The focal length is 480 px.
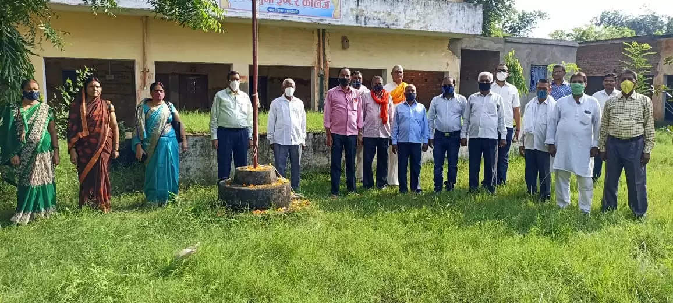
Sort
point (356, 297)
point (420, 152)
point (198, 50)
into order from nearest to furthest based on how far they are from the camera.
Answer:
point (356, 297) → point (420, 152) → point (198, 50)

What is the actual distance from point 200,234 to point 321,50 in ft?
31.4

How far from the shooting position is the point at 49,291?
3.35 metres

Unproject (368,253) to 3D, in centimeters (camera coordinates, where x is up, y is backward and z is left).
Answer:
(-89, -418, -28)

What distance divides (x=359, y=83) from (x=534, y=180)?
8.97ft

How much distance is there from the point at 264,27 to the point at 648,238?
10.3m

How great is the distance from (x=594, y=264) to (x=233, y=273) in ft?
9.56

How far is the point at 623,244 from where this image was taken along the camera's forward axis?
4375mm

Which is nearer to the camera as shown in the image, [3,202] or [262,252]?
[262,252]

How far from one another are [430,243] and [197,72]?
1340cm

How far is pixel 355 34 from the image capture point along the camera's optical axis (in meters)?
13.8

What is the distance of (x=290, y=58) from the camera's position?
13.1m

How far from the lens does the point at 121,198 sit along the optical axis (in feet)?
20.8

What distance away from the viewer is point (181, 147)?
20.6 ft

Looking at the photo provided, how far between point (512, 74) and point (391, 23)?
418 centimetres

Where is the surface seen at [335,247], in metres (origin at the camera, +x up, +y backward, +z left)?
(-0.88, -4.32, 0.01)

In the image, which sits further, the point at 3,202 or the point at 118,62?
the point at 118,62

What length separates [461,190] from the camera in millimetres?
6492

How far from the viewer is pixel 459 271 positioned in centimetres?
379

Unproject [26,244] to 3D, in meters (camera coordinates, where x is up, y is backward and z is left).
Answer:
(-0.85, -4.32, 2.82)

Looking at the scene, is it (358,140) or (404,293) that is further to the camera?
(358,140)

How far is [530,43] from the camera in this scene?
15.8 meters

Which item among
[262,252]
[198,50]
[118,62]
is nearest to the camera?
[262,252]
